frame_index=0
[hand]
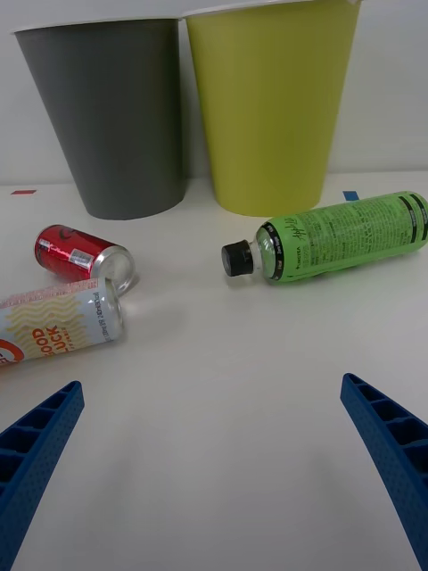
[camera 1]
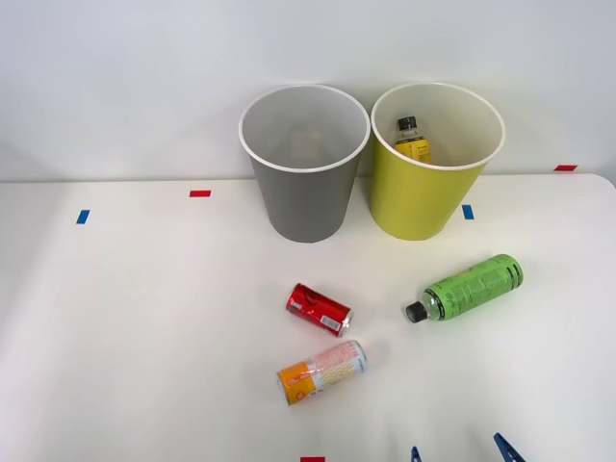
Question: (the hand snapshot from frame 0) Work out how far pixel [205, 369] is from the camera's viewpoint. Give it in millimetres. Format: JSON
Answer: {"answer_mm": 266}

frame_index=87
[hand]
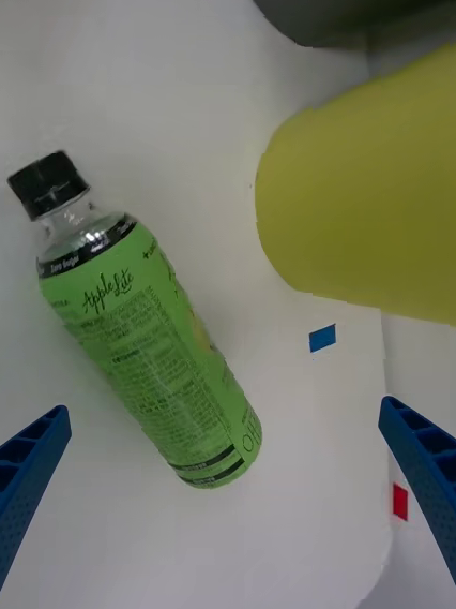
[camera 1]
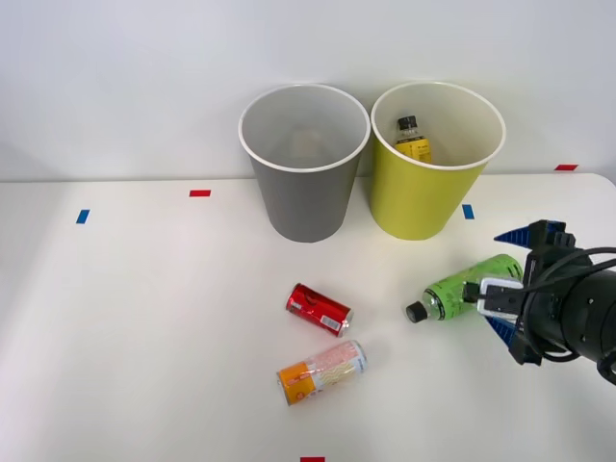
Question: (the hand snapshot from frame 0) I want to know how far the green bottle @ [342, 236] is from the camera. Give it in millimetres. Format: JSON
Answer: {"answer_mm": 316}

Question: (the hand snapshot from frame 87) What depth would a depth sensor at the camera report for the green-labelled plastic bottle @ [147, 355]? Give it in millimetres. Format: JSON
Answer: {"answer_mm": 208}

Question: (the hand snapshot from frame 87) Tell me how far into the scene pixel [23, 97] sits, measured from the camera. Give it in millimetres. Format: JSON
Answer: {"answer_mm": 215}

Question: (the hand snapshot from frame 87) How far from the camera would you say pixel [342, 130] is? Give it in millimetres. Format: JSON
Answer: {"answer_mm": 254}

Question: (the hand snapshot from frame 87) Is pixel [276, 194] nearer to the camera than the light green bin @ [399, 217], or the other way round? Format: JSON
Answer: {"answer": "light green bin @ [399, 217]"}

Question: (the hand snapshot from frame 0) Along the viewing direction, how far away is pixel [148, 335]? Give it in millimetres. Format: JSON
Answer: {"answer_mm": 302}

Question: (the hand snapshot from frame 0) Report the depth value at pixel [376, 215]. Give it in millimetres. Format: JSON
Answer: {"answer_mm": 325}

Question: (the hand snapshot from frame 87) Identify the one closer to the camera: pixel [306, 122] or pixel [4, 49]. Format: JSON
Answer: {"answer": "pixel [4, 49]"}

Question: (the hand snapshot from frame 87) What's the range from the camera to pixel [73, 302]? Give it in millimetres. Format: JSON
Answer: {"answer_mm": 193}

